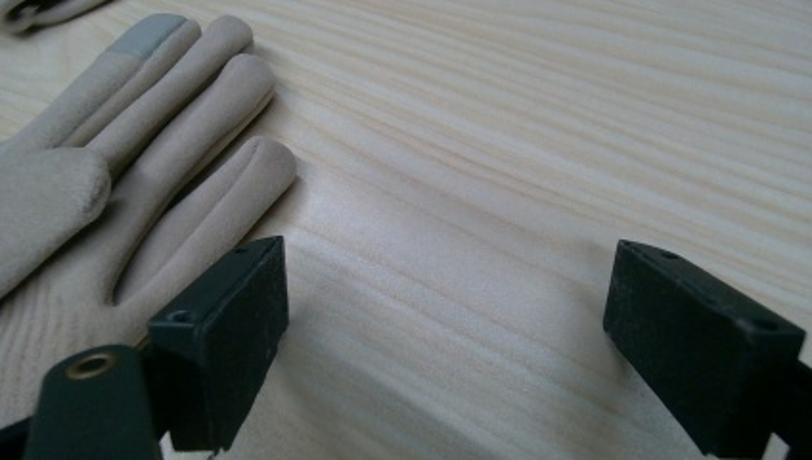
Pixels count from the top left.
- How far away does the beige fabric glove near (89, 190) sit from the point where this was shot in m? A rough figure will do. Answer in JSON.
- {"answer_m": 0.09}
